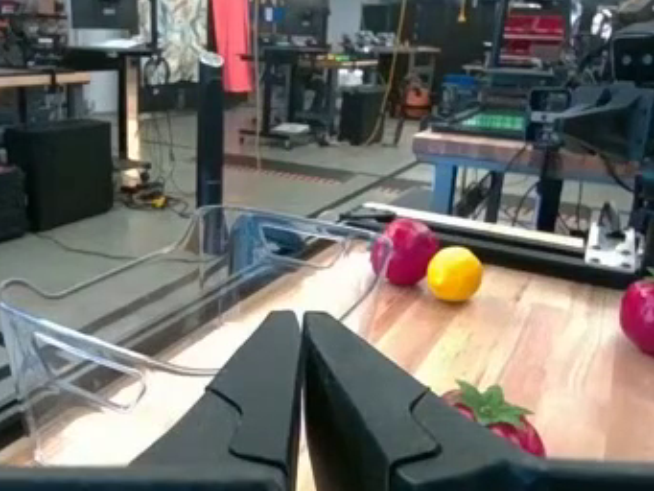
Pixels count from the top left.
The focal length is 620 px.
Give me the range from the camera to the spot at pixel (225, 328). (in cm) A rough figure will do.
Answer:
The spot at pixel (225, 328) sits about 54 cm away.
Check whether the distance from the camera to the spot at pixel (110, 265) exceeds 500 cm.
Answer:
no
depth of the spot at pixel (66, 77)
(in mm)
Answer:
The depth is 3442 mm.
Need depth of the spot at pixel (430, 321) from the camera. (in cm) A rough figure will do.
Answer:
About 59 cm from the camera.
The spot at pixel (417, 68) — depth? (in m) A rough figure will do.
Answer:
I'd estimate 5.30 m.
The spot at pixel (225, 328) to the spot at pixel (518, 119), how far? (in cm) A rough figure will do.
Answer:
About 173 cm, straight-line.
